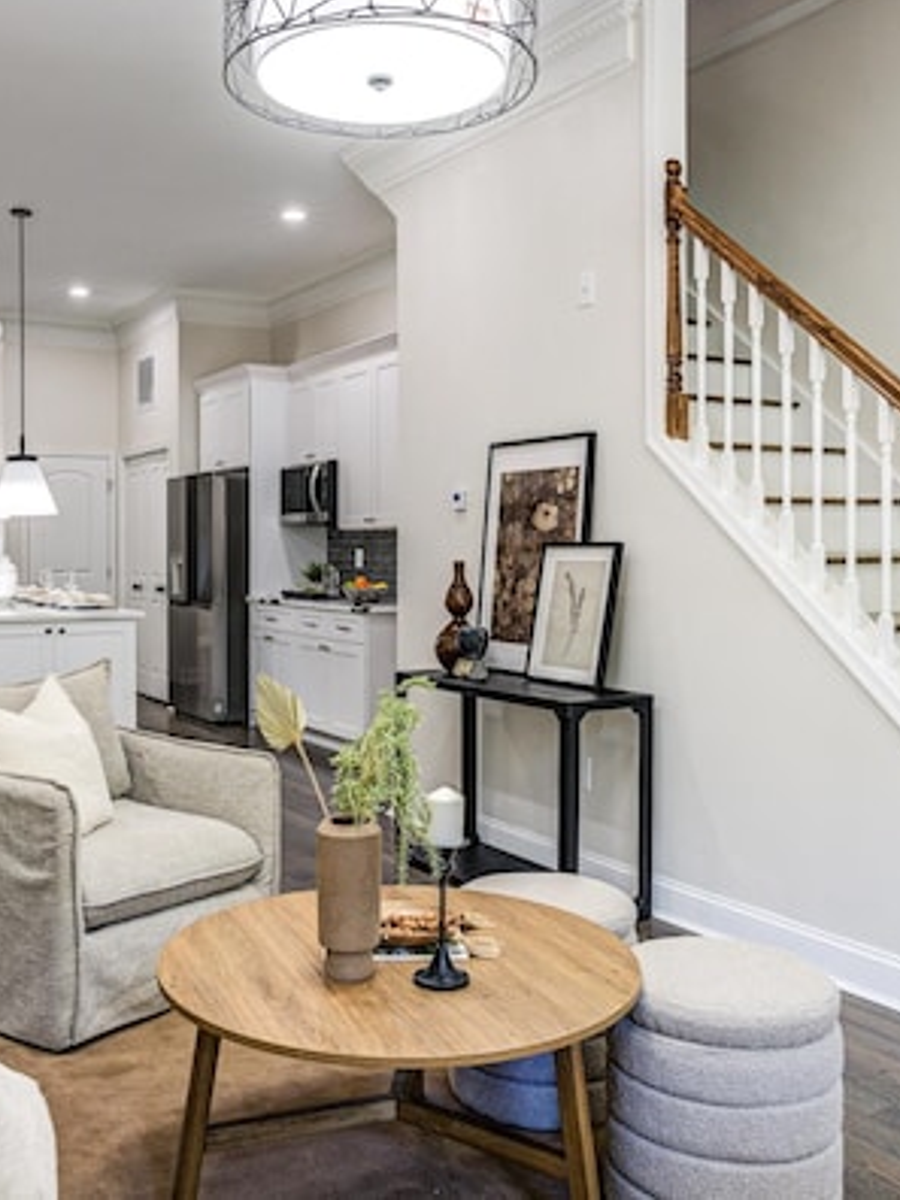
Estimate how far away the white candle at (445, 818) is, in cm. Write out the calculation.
Opposite edges: (443, 786), (448, 850)
Real size ≈ 12.0 cm
Size in the image = √((448 − 443)² + (850 − 786)²) = 64 px
Focal length ≈ 1170 px
Distance = focal length × real size / size in the image = 1170 × 12.0 / 64 = 219.4 cm
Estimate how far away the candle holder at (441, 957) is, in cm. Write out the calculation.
Opposite edges: (447, 848), (427, 990)
Real size ≈ 25.5 cm
Size in the image = √((447 − 427)² + (990 − 848)²) = 143 px
Distance = focal length × real size / size in the image = 1170 × 25.5 / 143 = 208.6 cm
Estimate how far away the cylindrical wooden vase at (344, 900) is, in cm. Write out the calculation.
Opposite edges: (348, 821), (347, 984)
Real size ≈ 28.4 cm
Size in the image = √((348 − 347)² + (984 − 821)²) = 163 px
Distance = focal length × real size / size in the image = 1170 × 28.4 / 163 = 203.9 cm
